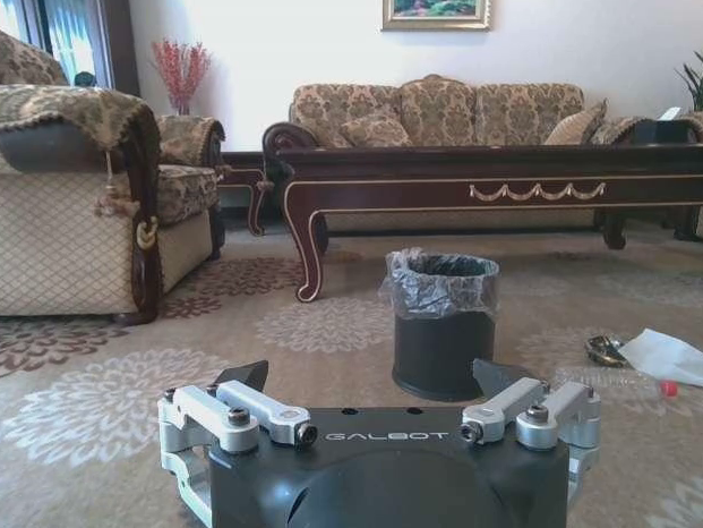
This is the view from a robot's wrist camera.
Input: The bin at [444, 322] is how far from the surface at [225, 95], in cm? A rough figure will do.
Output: 303 cm.
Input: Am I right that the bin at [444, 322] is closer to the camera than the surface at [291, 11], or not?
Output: Yes.
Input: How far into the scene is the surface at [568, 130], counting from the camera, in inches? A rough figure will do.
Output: 111 in.
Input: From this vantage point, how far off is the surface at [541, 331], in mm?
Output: 1252 mm.
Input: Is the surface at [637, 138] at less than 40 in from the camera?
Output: No.
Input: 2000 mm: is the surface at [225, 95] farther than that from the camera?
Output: Yes.
